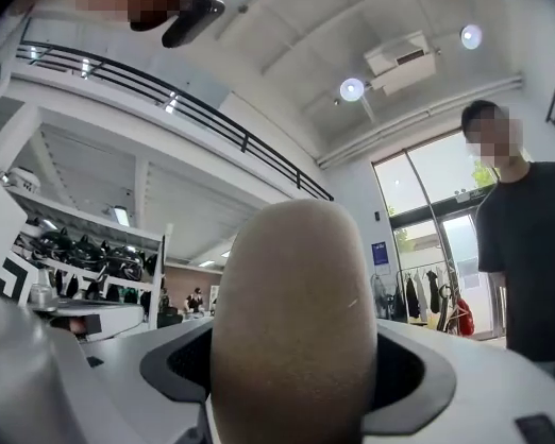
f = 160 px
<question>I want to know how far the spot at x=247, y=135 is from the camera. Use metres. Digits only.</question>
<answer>2.57</answer>
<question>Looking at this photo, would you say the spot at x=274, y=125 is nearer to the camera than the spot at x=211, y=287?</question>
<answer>yes</answer>
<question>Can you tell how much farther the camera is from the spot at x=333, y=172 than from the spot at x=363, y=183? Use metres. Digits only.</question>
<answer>0.80</answer>
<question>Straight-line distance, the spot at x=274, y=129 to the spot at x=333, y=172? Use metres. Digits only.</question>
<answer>2.04</answer>
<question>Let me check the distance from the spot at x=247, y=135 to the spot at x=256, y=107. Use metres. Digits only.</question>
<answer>1.31</answer>
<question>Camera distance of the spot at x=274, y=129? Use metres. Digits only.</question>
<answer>3.61</answer>
